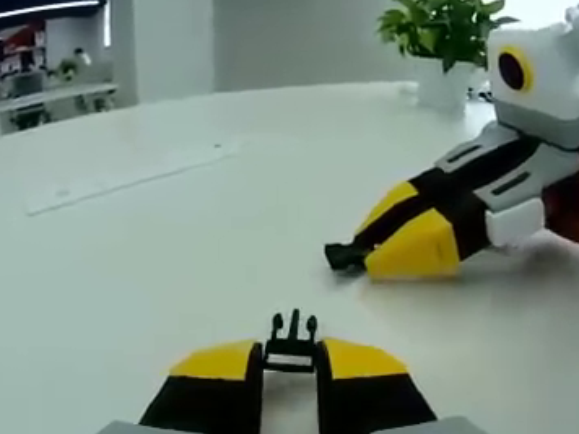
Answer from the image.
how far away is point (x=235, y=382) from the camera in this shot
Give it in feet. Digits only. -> 0.3
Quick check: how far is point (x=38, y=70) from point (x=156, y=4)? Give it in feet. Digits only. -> 6.7
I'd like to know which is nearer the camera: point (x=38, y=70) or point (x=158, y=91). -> point (x=158, y=91)
